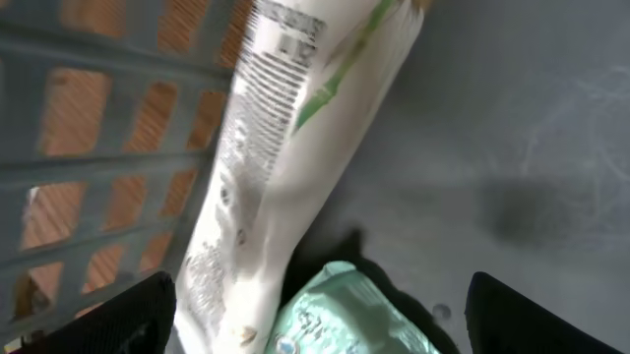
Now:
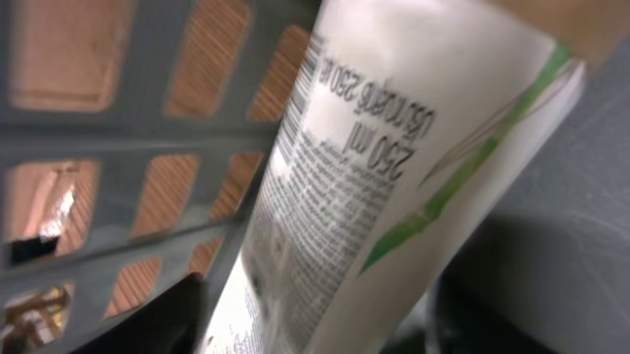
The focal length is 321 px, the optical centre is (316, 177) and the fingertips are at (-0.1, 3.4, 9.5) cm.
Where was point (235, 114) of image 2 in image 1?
[205, 57]
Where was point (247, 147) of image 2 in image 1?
[213, 85]
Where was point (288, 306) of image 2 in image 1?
[247, 175]
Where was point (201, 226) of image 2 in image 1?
[179, 153]
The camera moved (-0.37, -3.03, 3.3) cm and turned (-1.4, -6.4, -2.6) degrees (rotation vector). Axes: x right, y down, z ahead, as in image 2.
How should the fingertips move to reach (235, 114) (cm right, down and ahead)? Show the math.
In image 1: (205, 57)
Lens distortion: small
Corrected for the turn = (205, 57) rotated by (1.4, 6.4, 2.6) degrees = (248, 48)
Disparity in y = 48 − 114 = -66 px
Pixels from centre = 48 − 177 = -129 px
Depth = (focal length × move down − pixels from centre × move ahead) ÷ disparity = (321 × (-3.03) − (-129) × 3.3) ÷ (-66) = (-972.63 − (-425.7)) ÷ (-66) = -546.93 ÷ (-66) = 8.3 cm
Right of the camera = (x − centre x) × depth ÷ focal length = (235 − 316) × 8.3 ÷ 321 = -2.1 cm
Down from the camera = (y − centre y) × depth ÷ focal length = (114 − 177) × 8.3 ÷ 321 = -1.6 cm
From the fingertips = (right, down, depth) − fingertips = (-2.1, -1.6, 8.3) − (-0.1, 3.4, 9.5) = (-2.0, -5.0, -1.2) cm
Between the fingers? no
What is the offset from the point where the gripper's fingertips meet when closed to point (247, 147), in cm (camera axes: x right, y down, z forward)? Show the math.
In image 1: (213, 85)
Lens distortion: small
Corrected for the turn = (213, 85) rotated by (1.4, 6.4, 2.6) degrees = (255, 75)
Disparity in y = 75 − 147 = -72 px
Pixels from centre = 75 − 177 = -102 px
Depth = (focal length × move down − pixels from centre × move ahead) ÷ disparity = (321 × (-3.03) − (-102) × 3.3) ÷ (-72) = (-972.63 − (-336.6)) ÷ (-72) = -636.03 ÷ (-72) = 8.8 cm
Right of the camera = (x − centre x) × depth ÷ focal length = (247 − 316) × 8.8 ÷ 321 = -1.9 cm
Down from the camera = (y − centre y) × depth ÷ focal length = (147 − 177) × 8.8 ÷ 321 = -0.8 cm
From the fingertips = (right, down, depth) − fingertips = (-1.9, -0.8, 8.8) − (-0.1, 3.4, 9.5) = (-1.8, -4.2, -0.7) cm
Between the fingers? no
